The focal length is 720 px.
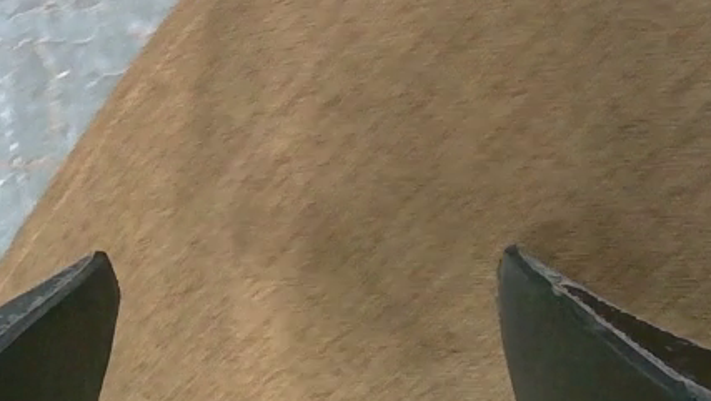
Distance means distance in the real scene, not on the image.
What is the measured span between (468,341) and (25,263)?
5.23 inches

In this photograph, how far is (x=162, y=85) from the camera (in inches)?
7.28

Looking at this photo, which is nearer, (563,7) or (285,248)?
(563,7)

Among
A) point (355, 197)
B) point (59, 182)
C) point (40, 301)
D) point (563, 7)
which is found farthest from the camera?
point (59, 182)

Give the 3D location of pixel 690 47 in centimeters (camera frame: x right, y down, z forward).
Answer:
(6.3, -2.9, 14.0)

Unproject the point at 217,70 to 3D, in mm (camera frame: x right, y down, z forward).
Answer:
(-35, -33, 179)

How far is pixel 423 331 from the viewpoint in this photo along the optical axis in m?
0.17

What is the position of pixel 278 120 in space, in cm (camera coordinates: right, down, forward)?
(-1.9, -1.9, 17.4)

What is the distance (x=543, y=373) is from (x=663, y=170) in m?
0.05

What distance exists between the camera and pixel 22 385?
0.323 feet

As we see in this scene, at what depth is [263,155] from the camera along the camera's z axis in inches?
6.94

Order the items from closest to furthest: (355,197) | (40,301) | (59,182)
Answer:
1. (40,301)
2. (355,197)
3. (59,182)

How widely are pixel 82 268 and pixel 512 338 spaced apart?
8.2 centimetres

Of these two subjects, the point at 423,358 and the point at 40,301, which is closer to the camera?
the point at 40,301

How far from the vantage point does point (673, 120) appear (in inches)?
5.60

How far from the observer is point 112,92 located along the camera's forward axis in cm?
19.1

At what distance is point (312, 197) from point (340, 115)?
0.02m

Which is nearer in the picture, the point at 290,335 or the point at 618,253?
the point at 618,253

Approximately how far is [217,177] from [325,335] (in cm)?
4.8

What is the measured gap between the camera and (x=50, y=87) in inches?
7.84

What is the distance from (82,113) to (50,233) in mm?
37

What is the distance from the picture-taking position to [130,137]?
191mm

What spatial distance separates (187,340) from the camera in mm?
190
